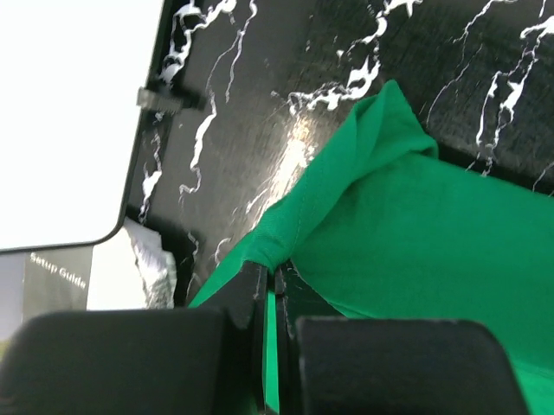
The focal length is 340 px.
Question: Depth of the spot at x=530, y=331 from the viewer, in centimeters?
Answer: 21.4 cm.

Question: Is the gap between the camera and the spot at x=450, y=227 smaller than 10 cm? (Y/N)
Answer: N.

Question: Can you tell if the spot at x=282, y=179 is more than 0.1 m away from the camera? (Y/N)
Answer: Y.

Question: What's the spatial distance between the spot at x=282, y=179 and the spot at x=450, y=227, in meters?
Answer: 0.122 m.

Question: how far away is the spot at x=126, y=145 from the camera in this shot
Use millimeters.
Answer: 261 mm.

